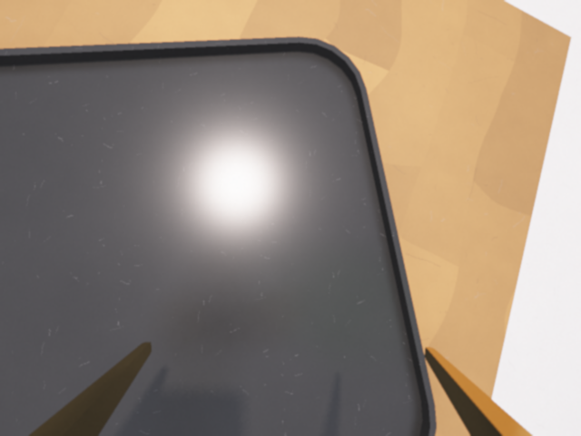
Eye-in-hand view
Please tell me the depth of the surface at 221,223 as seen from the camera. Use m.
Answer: 0.215 metres
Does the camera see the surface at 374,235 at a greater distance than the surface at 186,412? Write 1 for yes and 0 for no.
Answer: 1
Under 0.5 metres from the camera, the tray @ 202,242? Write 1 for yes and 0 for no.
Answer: 1
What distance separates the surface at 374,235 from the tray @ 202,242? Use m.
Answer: 0.115 metres
